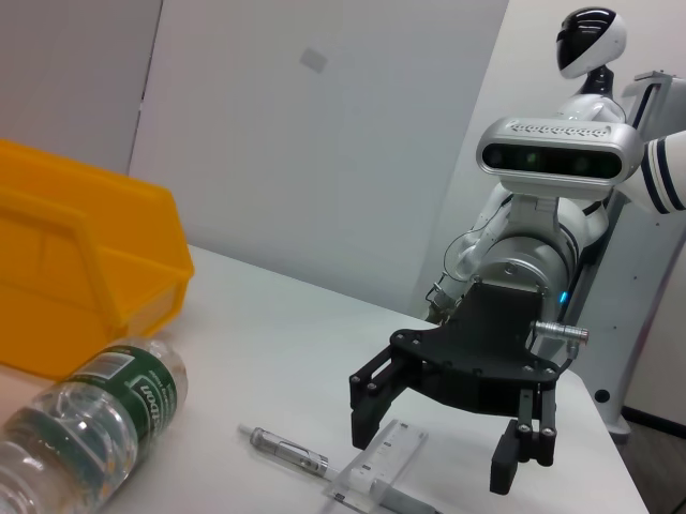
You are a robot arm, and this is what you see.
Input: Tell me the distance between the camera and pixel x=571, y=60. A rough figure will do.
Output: 192 cm.
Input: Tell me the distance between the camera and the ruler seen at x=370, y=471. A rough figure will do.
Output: 42 cm.
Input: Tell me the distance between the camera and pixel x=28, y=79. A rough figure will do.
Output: 60 cm.
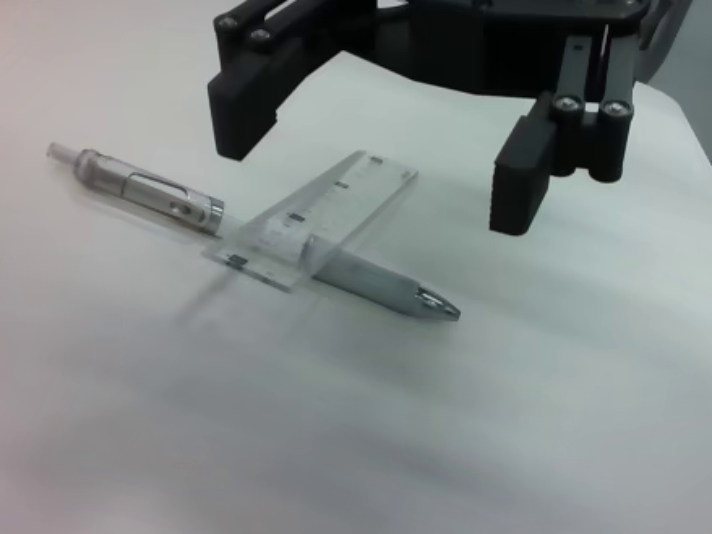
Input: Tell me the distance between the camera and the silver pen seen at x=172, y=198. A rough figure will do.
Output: 34 cm.
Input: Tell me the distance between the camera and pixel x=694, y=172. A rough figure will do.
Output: 55 cm.
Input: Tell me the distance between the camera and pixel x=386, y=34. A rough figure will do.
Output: 26 cm.
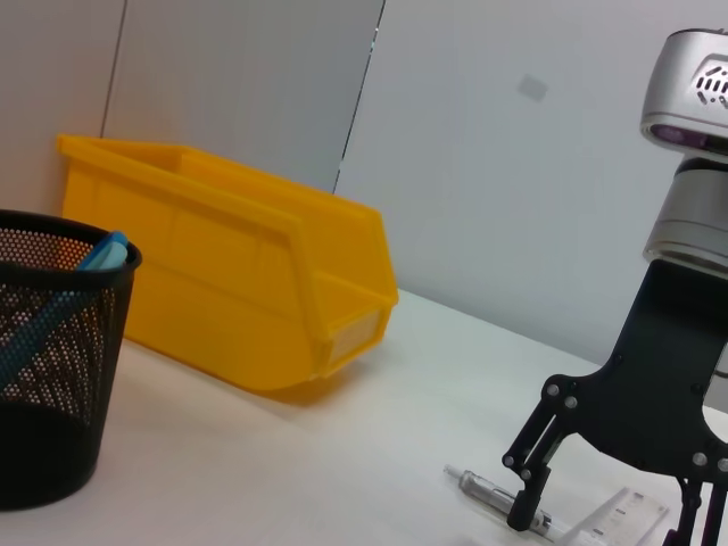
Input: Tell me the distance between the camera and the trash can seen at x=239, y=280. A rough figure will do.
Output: 43 cm.
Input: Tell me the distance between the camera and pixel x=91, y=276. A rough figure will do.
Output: 27 cm.
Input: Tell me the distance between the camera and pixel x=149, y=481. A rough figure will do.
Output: 33 cm.
